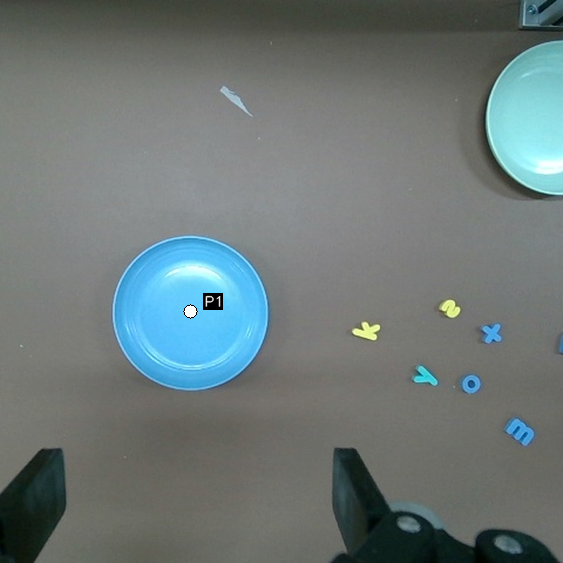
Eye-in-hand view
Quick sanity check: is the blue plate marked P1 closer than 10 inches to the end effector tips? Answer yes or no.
No.

